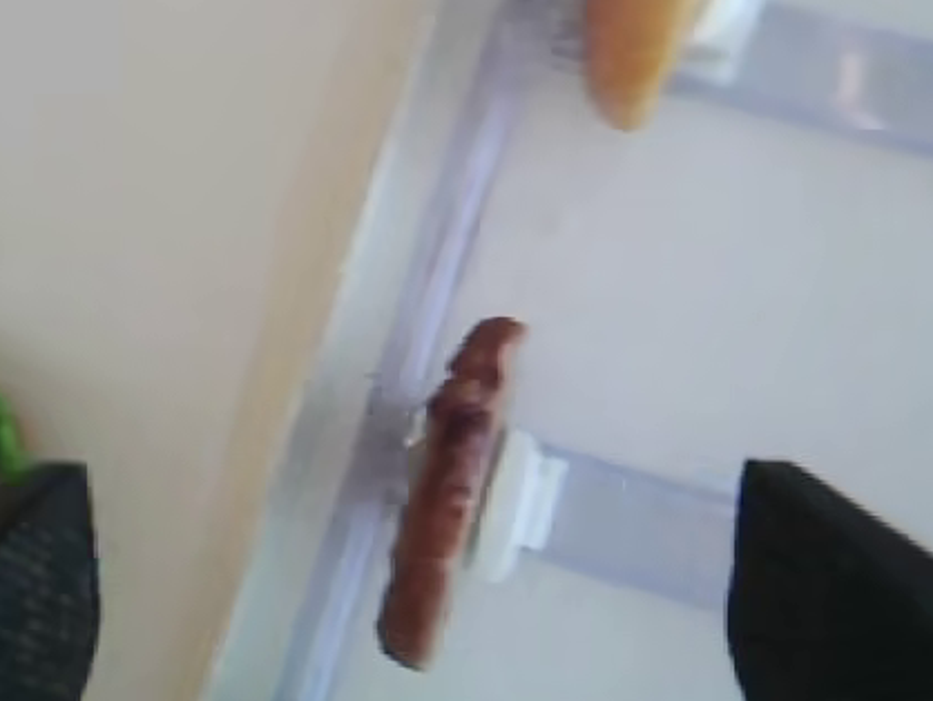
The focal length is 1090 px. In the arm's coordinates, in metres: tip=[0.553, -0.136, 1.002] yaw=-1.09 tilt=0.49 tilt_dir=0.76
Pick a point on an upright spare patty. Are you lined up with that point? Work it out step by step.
Upright spare patty: at (443, 490)
Going straight down, the gripper lands at: (491, 472)
Error right in the image ≈ -0.010 m
Error up in the image ≈ -0.005 m
Image right, in the arm's axes = (cos(yaw), sin(yaw)) = (cos(-1.09), sin(-1.09)) = (0.462, -0.887)
Image up, in the arm's axes = (-sin(yaw), cos(yaw)) = (0.887, 0.462)
Move = error right * image right + error up * image up = -0.010 * (0.462, -0.887) + (-0.005) * (0.887, 0.462) = (-0.009, 0.007) m
New position = tip + move = (0.553, -0.136) + (-0.009, 0.007) = (0.544, -0.129) m
Distance to move = sqrt((-0.009)^2 + 0.007^2) = 0.011 m
Lined up (within 0.02 m)? 0.011 < 0.02, so yes
